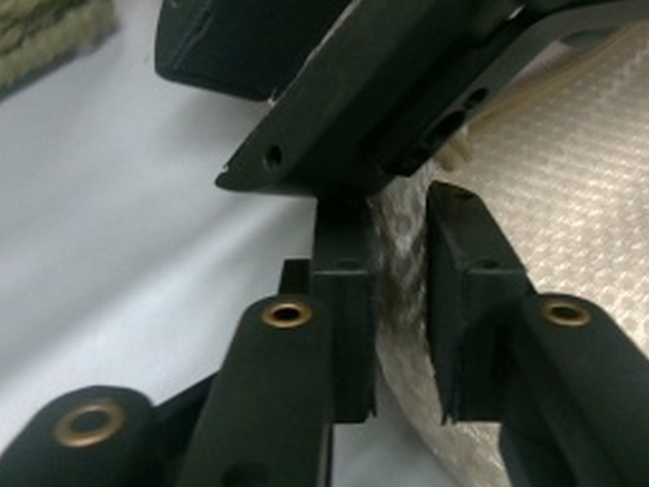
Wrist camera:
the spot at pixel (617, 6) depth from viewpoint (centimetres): 5.7
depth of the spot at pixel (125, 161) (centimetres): 12.2
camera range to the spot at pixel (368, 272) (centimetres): 6.1
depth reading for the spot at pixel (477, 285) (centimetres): 6.0
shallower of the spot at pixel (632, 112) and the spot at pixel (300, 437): spot at pixel (300, 437)
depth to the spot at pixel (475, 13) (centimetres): 6.0
